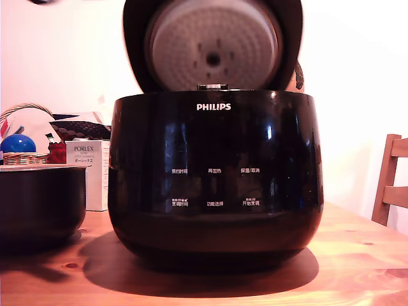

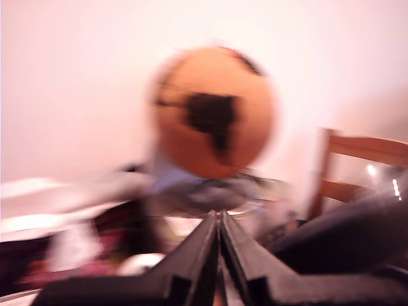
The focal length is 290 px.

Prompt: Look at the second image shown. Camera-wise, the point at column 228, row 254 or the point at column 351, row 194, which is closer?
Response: The point at column 228, row 254.

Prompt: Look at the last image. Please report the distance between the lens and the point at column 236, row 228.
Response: 0.110 m.

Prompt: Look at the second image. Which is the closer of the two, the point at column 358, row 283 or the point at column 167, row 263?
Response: The point at column 358, row 283.

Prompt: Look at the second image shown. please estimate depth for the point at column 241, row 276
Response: 0.081 m.

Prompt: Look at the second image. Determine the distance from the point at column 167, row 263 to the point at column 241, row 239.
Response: 0.028 m.

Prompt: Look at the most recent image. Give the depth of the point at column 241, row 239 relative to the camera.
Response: 0.100 m.

